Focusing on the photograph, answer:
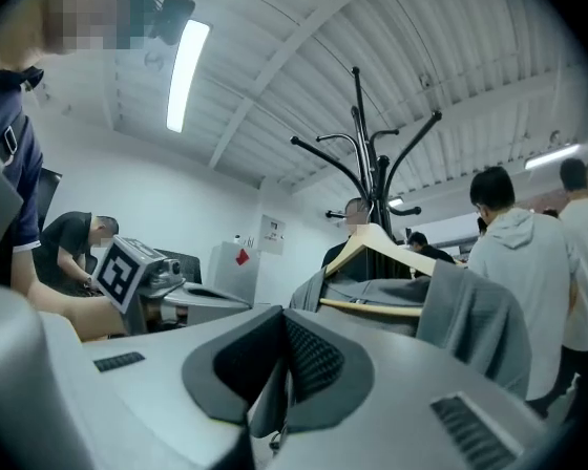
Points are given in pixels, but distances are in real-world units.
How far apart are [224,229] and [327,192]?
6.546ft

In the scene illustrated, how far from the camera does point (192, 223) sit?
1.925 metres

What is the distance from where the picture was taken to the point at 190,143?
1.860 meters

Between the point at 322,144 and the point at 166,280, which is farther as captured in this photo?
the point at 322,144

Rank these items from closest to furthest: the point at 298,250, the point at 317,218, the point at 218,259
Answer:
the point at 218,259
the point at 298,250
the point at 317,218

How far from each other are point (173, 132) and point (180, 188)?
83.4 cm

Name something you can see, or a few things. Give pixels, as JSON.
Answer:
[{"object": "garment", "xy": [468, 308]}]

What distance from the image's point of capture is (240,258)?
1.771 metres

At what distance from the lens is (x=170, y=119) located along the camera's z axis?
1.093 meters

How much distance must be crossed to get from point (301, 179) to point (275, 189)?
0.501 meters

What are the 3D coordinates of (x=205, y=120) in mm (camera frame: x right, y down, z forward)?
(-1090, -1441, 1526)

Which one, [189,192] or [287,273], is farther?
[287,273]

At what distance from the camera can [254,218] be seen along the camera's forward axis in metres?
2.553

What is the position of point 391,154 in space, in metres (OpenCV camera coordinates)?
(1.360, -1.094, 1.879)

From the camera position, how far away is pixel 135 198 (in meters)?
1.439

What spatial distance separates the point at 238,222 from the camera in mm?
2388

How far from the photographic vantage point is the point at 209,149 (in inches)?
79.63

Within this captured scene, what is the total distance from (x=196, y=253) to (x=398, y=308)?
2.271 meters
